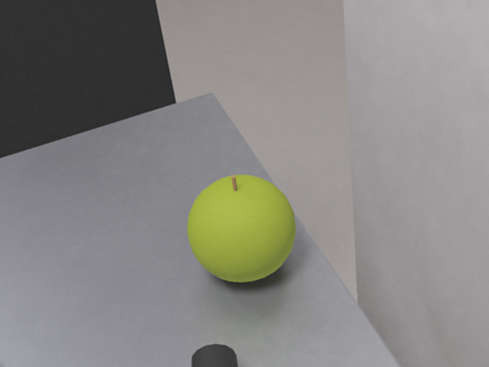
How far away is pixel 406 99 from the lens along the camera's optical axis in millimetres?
646

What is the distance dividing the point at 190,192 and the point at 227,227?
11.6 cm

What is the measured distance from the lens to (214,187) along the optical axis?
50.3cm

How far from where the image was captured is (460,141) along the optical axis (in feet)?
1.920

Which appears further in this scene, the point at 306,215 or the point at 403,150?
the point at 306,215

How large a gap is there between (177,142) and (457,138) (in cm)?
20.4

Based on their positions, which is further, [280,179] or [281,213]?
[280,179]

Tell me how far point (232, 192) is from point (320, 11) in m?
2.042

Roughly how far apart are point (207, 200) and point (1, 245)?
165 millimetres

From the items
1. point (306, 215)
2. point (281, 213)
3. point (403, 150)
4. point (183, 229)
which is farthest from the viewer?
point (306, 215)

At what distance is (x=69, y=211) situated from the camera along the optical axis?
1.947 ft

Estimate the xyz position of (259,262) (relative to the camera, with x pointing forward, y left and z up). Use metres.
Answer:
(0.490, -0.009, -0.046)

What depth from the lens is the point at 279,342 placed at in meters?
0.482

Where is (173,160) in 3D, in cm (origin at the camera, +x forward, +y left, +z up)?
(62.4, 5.2, 1.7)

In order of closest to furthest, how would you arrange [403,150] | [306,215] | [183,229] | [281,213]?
[281,213] < [183,229] < [403,150] < [306,215]

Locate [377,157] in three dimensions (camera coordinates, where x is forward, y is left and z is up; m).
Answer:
(0.740, -0.115, 0.022)

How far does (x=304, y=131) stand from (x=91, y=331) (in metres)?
1.553

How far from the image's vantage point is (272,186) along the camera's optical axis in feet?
1.658

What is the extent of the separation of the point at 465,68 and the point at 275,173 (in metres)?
1.373

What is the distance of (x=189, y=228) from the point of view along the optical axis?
503 millimetres

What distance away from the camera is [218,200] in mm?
492

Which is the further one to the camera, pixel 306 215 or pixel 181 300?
pixel 306 215

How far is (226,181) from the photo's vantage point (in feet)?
1.655
